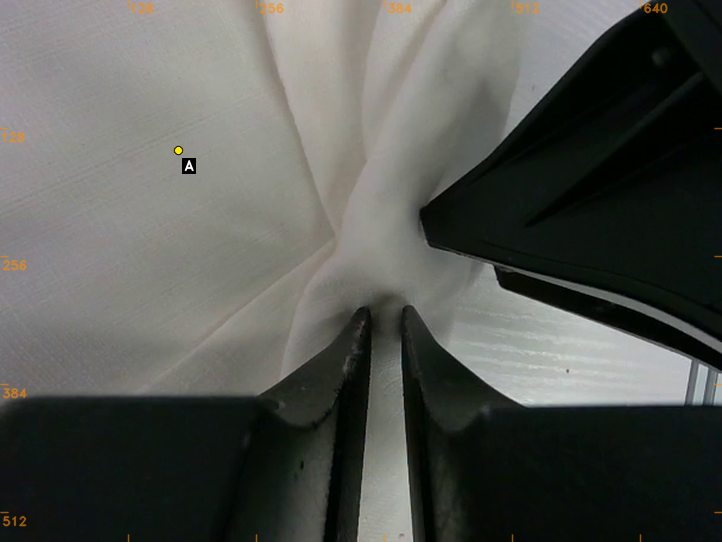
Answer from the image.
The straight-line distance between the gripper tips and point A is 7.8 centimeters.
